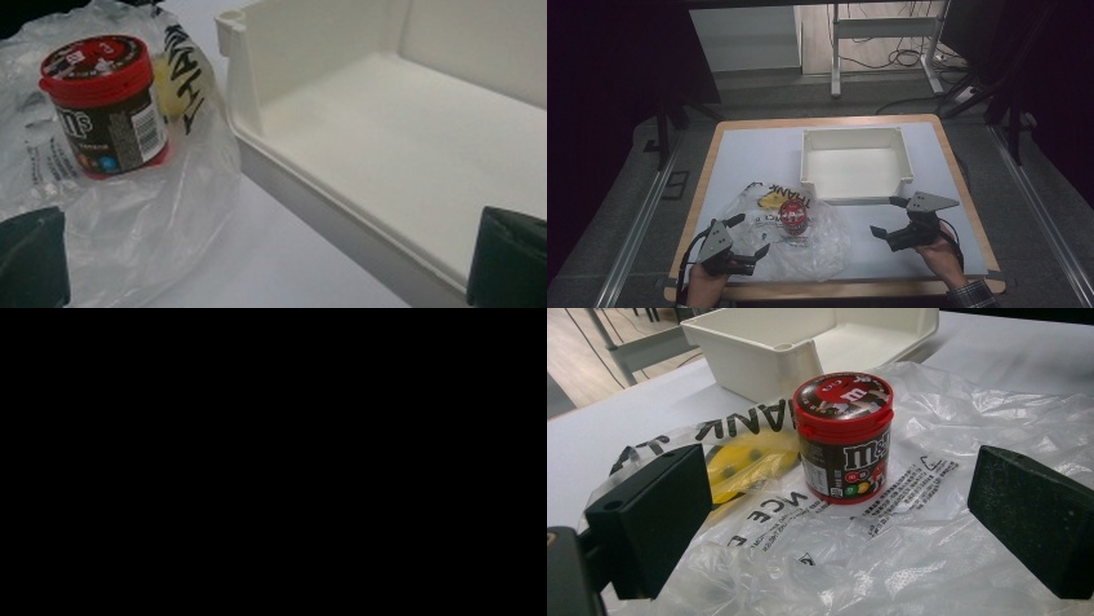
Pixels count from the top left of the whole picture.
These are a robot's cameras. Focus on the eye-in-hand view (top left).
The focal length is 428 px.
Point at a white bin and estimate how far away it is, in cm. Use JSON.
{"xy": [422, 148], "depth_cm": 28.1}
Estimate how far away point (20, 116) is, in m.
0.349
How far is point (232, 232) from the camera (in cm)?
24.1
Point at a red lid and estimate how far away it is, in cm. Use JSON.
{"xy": [99, 72], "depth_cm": 23.6}
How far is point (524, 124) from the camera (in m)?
0.289
